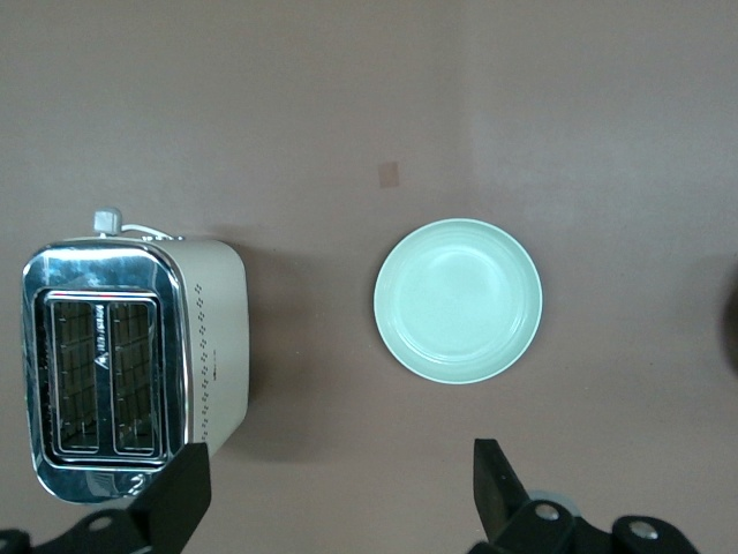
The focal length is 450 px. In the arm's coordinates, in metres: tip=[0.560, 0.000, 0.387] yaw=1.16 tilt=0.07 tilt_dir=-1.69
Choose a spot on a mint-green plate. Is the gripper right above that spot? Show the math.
Mint-green plate: pixel (457, 302)
Spot straight below the gripper: (385, 299)
Error right in the picture: about 0.086 m
Error up in the picture: about -0.008 m
Picture right, in the arm's axes = (cos(yaw), sin(yaw)) = (cos(1.16), sin(1.16)) = (0.399, 0.917)
Picture up, in the arm's axes = (-sin(yaw), cos(yaw)) = (-0.917, 0.399)
Move = error right * picture right + error up * picture up = 0.086 * (0.399, 0.917) + (-0.008) * (-0.917, 0.399) = (0.042, 0.076) m
Target = tip + move = (0.560, 0.000) + (0.042, 0.076) = (0.602, 0.076) m
Distance to move = sqrt(0.042^2 + 0.076^2) = 0.087 m
Lined up (within 0.02 m)? 0.087 >= 0.02, so no
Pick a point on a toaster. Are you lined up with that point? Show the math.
Toaster: pixel (133, 364)
Spot straight below the gripper: (385, 299)
Error right in the picture: about -0.229 m
Error up in the picture: about -0.036 m
Picture right, in the arm's axes = (cos(yaw), sin(yaw)) = (cos(1.16), sin(1.16)) = (0.399, 0.917)
Picture up, in the arm's axes = (-sin(yaw), cos(yaw)) = (-0.917, 0.399)
Move = error right * picture right + error up * picture up = -0.229 * (0.399, 0.917) + (-0.036) * (-0.917, 0.399) = (-0.058, -0.224) m
Target = tip + move = (0.560, 0.000) + (-0.058, -0.224) = (0.502, -0.224) m
Distance to move = sqrt((-0.058)^2 + (-0.224)^2) = 0.231 m
Lined up (within 0.02 m)? 0.231 >= 0.02, so no
